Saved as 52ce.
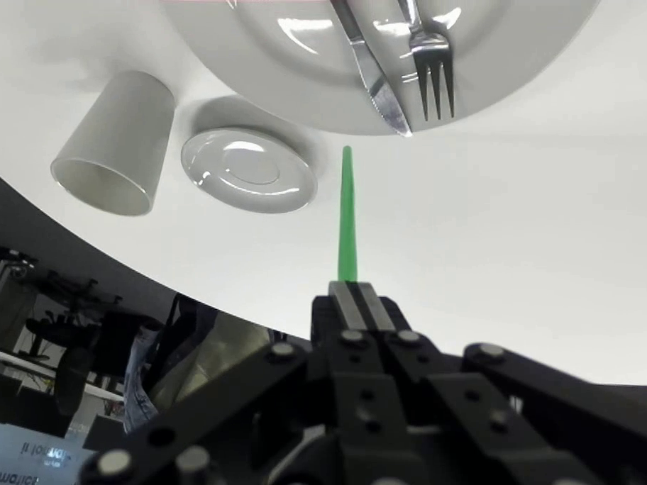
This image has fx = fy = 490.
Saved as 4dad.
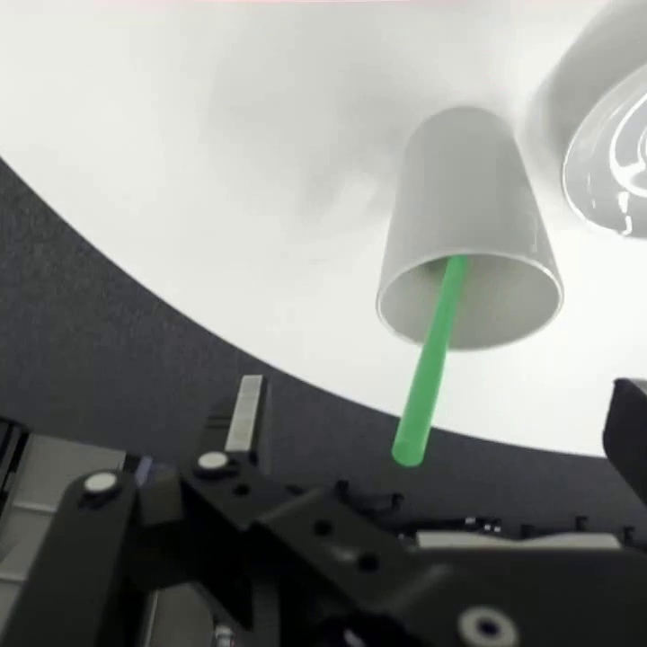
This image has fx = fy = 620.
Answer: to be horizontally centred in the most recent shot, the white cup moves left.
